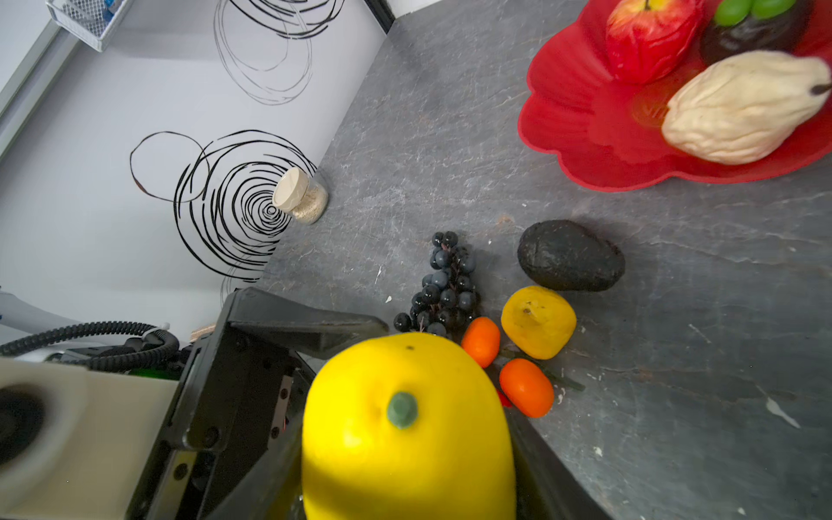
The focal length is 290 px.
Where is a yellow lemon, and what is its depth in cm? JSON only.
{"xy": [405, 452], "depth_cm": 6.3}
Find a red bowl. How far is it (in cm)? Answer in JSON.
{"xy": [590, 120], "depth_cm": 31.2}
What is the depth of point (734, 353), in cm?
19.4
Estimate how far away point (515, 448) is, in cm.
7.5
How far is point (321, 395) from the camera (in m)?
0.072
